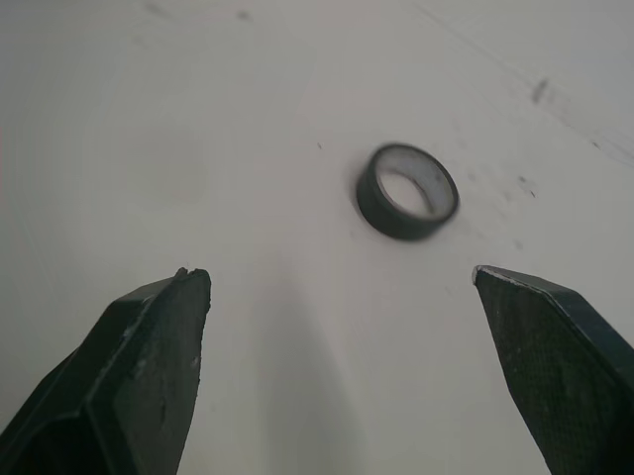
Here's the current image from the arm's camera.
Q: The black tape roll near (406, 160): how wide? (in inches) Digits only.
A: 1.8
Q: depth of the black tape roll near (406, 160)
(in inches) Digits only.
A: 7.8
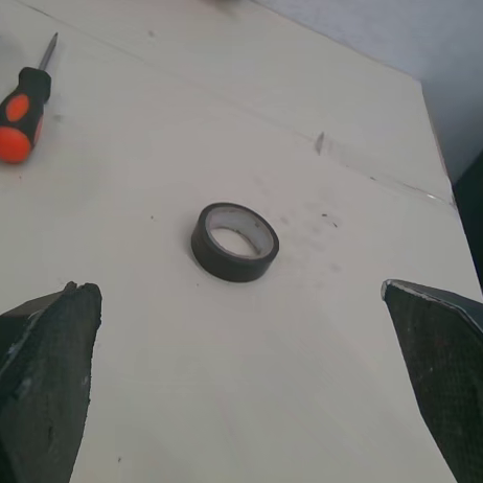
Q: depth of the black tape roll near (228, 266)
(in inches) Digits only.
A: 8.6
